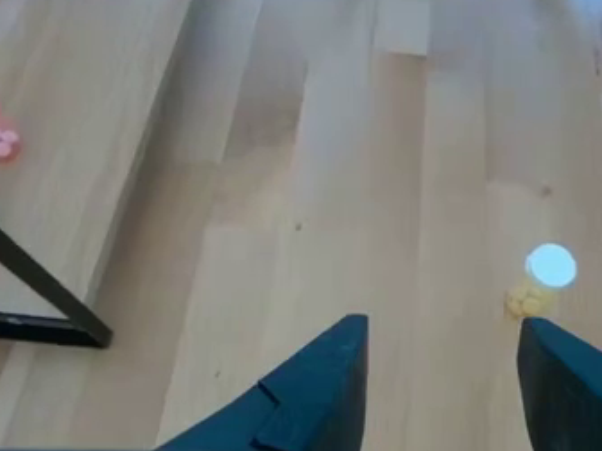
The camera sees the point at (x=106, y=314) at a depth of 37.2 centimetres.
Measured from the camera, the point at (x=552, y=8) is 49.1 centimetres away.
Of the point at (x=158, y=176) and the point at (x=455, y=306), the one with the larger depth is the point at (x=158, y=176).
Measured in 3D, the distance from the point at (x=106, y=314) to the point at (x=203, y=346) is 6.3 centimetres.
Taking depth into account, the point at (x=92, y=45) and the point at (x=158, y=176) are 9.6 centimetres apart.
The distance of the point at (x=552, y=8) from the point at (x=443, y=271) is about 28.3 centimetres.
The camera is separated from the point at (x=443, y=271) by 37.5 centimetres.
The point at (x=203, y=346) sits 36.0 centimetres from the camera.
